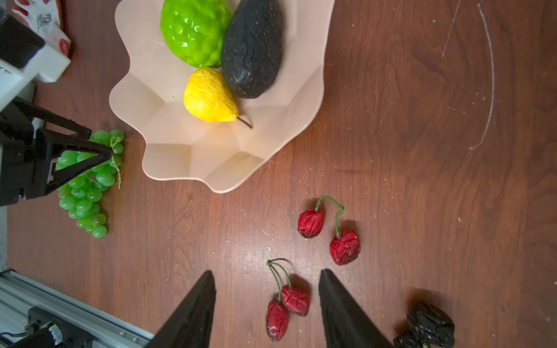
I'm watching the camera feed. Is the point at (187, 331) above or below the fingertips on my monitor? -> The point at (187, 331) appears below the fingertips in the frame.
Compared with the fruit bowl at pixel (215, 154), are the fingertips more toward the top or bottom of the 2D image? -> The fingertips are closer to the bottom edge than the fruit bowl at pixel (215, 154).
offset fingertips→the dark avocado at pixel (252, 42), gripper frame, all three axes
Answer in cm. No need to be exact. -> 1 centimetre to the left, 10 centimetres up and 14 centimetres forward to get there.
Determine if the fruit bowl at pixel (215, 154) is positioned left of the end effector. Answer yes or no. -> Yes.
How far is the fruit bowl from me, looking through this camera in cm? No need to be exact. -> The depth is 22 centimetres.
